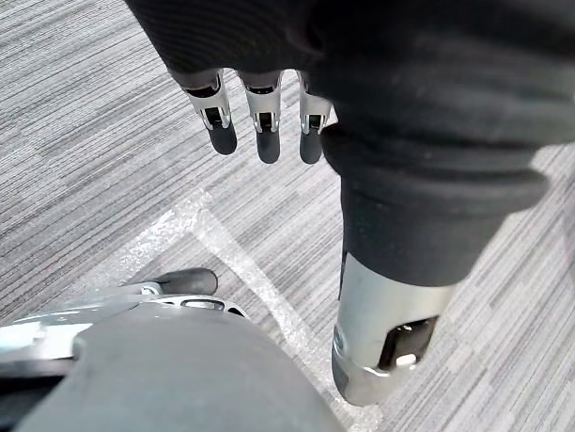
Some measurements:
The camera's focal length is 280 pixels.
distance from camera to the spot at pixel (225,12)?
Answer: About 6.7 cm from the camera.
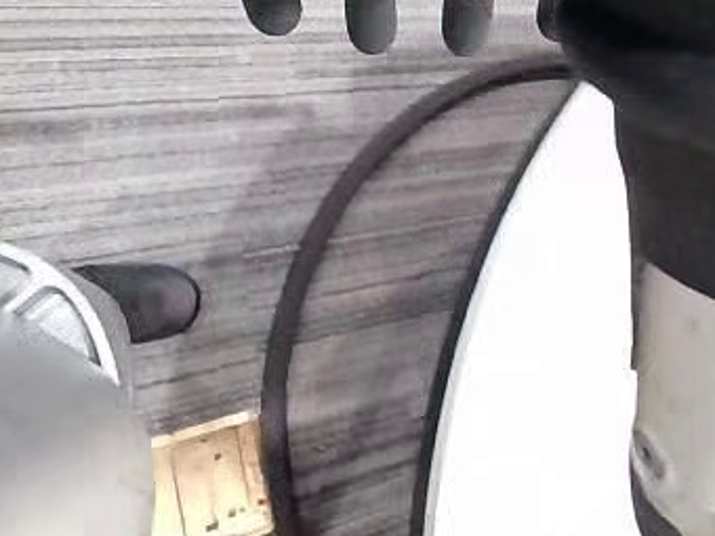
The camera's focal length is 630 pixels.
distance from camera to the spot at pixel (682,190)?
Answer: About 6.1 cm from the camera.
